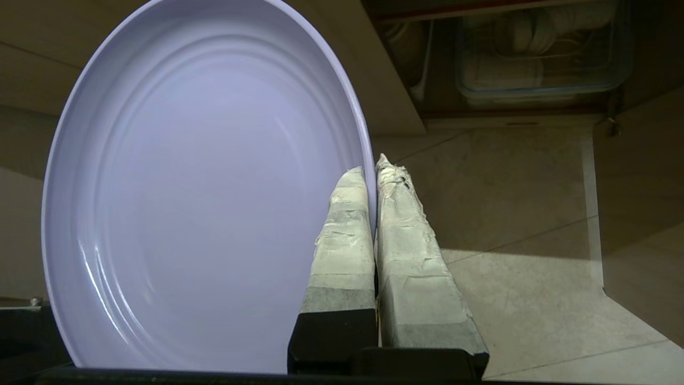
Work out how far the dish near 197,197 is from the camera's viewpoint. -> Approximately 7.1 in.
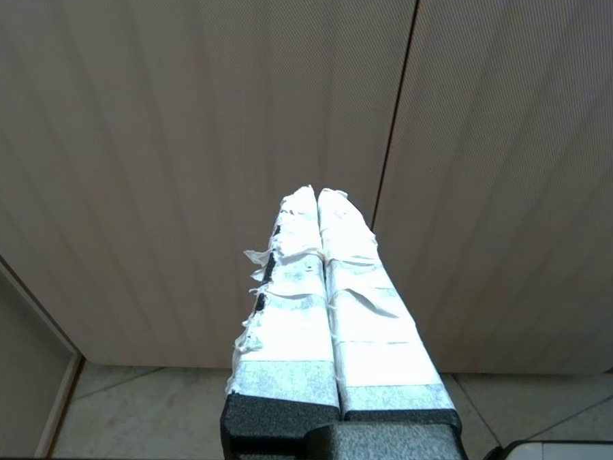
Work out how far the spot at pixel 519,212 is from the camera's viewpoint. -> Approximately 17.1 in.
